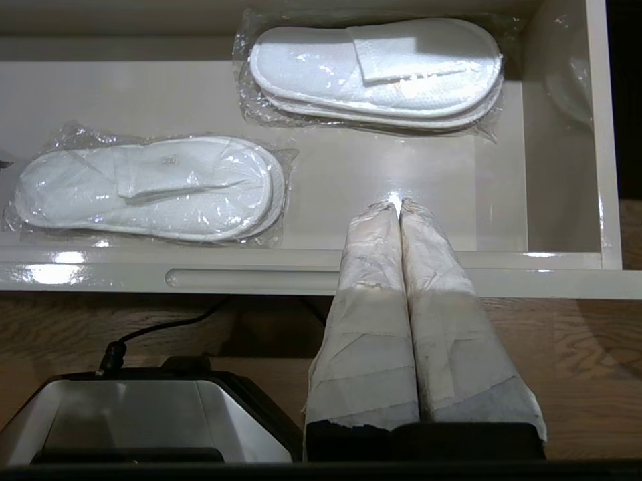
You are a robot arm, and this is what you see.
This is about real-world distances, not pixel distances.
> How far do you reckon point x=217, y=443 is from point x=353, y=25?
roughly 561 millimetres
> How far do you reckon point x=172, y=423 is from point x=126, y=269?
roughly 404 millimetres
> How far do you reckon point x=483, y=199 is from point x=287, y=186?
roughly 219 millimetres
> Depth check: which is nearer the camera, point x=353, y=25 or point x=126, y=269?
point x=126, y=269
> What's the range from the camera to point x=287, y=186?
roughly 497 millimetres
